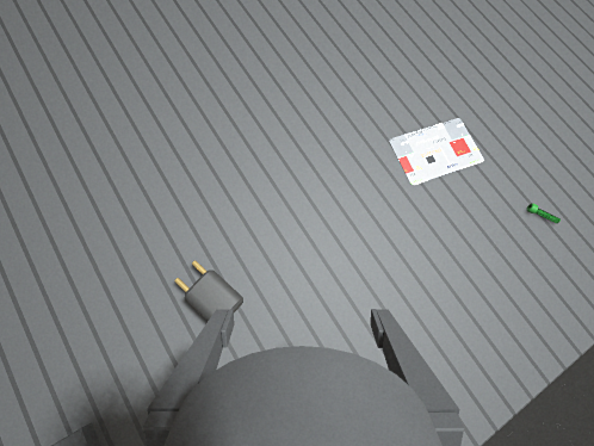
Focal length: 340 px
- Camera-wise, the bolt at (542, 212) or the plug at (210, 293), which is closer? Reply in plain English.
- The plug, it seems.
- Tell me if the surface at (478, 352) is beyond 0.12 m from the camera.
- yes
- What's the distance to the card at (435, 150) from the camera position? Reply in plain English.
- Maybe 0.344 m.
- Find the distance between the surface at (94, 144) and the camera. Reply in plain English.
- About 0.315 m.
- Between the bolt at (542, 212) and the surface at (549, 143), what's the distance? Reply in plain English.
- About 0.089 m.
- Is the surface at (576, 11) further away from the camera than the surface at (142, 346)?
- yes
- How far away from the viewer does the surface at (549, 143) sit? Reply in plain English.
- Maybe 0.360 m.
